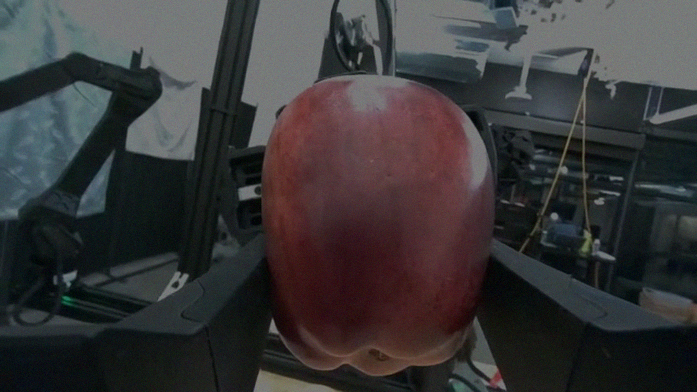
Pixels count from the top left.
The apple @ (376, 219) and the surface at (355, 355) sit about 39 millimetres from each other.
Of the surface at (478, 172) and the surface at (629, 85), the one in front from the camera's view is the surface at (478, 172).
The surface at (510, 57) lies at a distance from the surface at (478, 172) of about 4118 millimetres.
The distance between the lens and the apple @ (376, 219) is 77 millimetres.
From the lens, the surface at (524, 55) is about 3519 millimetres away.
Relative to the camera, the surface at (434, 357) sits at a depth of 88 millimetres.
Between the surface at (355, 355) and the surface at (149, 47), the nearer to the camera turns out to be the surface at (355, 355).
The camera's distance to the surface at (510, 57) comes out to 3597 millimetres.
